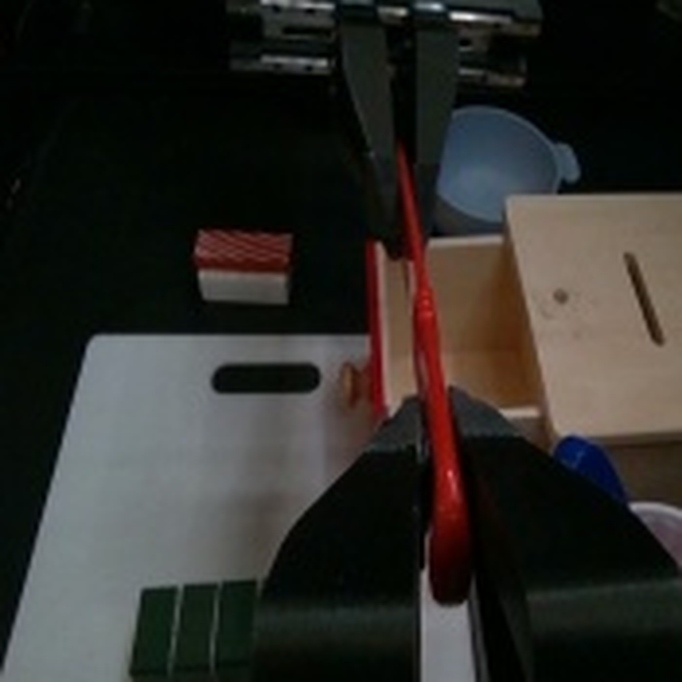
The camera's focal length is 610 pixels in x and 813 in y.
does the surface at [629, 403] sit further than 5 inches away from the lens
Yes
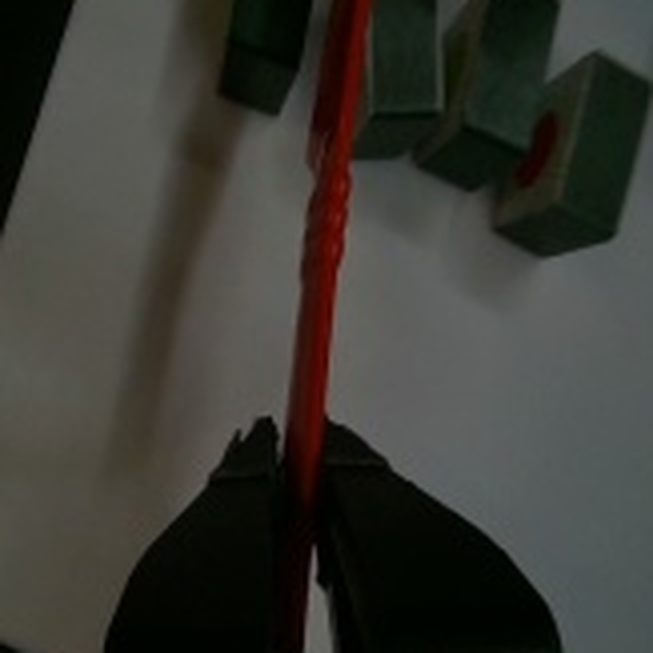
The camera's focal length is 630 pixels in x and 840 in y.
does the surface at [90, 446] sit further than 5 inches away from the lens
Yes
